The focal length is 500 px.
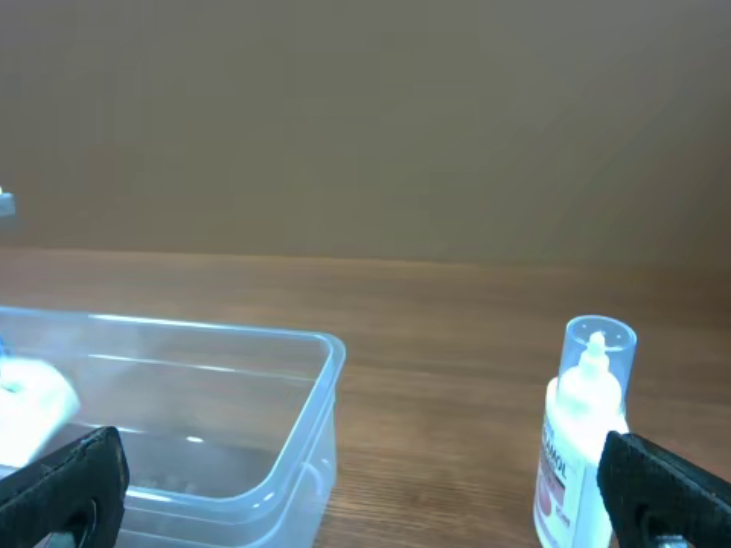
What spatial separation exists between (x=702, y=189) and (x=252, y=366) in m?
0.52

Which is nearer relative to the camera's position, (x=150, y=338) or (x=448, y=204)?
(x=150, y=338)

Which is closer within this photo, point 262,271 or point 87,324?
point 87,324

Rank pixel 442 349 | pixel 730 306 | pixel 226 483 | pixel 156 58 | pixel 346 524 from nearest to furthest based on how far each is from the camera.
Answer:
pixel 346 524 < pixel 226 483 < pixel 442 349 < pixel 730 306 < pixel 156 58

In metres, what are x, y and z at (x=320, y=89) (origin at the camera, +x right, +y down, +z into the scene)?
(-0.051, -0.212, 0.565)

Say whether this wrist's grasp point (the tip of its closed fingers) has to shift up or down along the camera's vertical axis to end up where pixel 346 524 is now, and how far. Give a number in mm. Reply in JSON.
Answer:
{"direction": "down", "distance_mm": 115}

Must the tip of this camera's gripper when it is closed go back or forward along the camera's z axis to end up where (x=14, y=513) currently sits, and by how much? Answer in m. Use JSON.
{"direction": "back", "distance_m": 0.029}

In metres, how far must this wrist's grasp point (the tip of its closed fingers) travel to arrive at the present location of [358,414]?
0.30

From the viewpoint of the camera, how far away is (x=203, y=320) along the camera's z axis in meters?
0.53

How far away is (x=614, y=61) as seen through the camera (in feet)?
1.62

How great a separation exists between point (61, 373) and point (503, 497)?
32.2cm

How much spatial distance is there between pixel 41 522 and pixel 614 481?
9.5 centimetres

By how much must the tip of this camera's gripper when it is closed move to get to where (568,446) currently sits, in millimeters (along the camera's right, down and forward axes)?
(93, 46, 134)

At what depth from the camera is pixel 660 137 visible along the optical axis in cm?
51.7

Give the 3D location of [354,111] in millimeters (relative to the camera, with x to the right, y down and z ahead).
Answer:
(-13, -187, 569)

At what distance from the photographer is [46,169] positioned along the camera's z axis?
27.08 inches

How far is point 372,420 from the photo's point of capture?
37.4 cm

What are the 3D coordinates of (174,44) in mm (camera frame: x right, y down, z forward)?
(-222, -267, 575)

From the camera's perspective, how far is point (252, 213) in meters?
0.66

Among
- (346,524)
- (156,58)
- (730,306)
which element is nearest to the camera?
(346,524)

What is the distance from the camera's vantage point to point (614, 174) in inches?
21.37

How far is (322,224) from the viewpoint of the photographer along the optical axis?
64.2cm

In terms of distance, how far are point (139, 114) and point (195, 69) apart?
102mm

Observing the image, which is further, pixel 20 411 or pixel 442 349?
pixel 442 349

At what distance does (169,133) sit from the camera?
24.63 inches

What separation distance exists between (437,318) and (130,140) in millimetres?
458

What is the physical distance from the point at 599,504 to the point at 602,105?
431 millimetres
